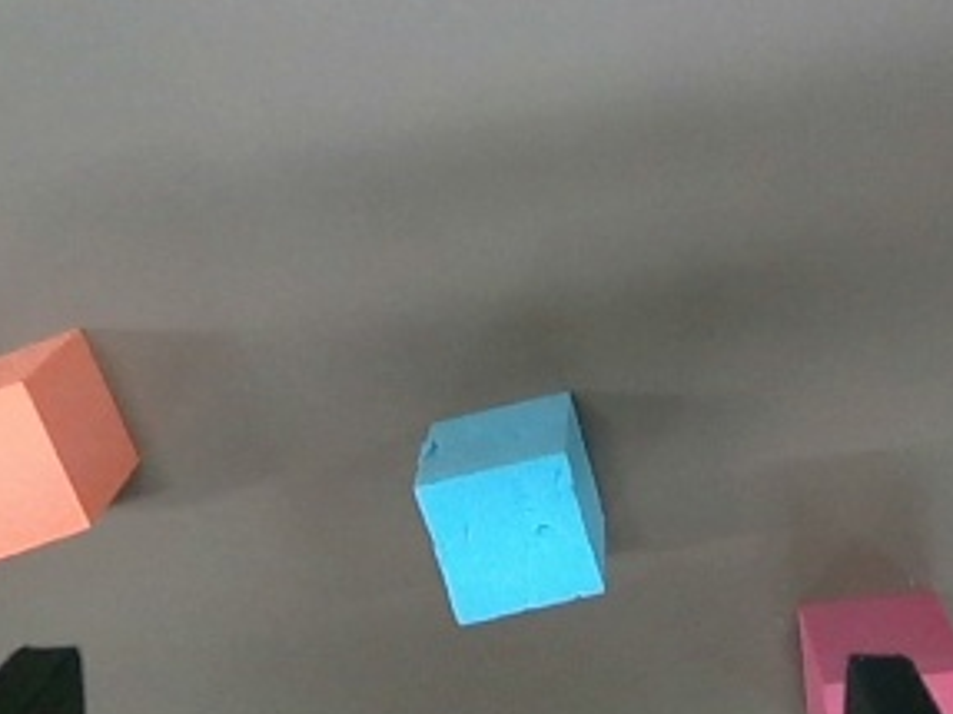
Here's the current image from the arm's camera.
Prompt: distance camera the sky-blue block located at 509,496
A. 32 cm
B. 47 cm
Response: B

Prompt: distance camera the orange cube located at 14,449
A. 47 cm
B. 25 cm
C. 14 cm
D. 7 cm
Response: A

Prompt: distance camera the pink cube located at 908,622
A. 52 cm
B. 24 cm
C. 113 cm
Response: A

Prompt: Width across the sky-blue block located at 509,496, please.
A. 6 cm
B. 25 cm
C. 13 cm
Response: A

